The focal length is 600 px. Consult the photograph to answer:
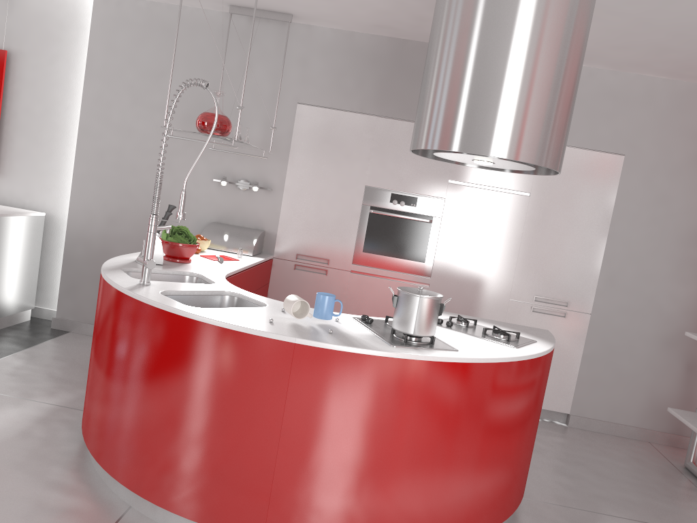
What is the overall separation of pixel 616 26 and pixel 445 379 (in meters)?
2.38

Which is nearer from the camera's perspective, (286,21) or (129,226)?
(286,21)

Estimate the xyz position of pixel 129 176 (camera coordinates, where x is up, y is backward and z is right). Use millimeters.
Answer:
(656, -4634, -1680)

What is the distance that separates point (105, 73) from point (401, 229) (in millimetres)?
2533

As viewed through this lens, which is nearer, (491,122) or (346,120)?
(491,122)

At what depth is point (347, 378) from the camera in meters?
2.19

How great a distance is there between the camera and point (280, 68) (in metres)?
4.47

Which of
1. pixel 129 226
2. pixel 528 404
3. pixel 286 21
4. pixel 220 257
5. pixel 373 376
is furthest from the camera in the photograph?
pixel 129 226

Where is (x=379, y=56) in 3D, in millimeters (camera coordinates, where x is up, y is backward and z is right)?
(1494, -4395, 226)

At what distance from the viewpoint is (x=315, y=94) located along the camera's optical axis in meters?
4.46

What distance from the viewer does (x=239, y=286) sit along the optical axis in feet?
12.1

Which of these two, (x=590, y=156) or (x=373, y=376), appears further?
(x=590, y=156)

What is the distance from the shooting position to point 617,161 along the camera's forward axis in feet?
14.2

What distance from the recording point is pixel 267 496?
7.35 ft

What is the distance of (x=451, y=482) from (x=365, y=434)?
0.45 metres

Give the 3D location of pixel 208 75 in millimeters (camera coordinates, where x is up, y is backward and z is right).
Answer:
(1387, -4513, -1046)

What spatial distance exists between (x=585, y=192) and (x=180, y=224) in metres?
3.02

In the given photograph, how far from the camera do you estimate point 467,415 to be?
2.37 metres

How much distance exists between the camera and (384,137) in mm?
4446

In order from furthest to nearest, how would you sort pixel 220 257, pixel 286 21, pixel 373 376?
pixel 286 21, pixel 220 257, pixel 373 376

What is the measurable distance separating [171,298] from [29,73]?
10.8 feet

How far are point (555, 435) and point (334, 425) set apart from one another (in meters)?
2.63

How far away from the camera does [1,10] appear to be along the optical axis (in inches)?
190
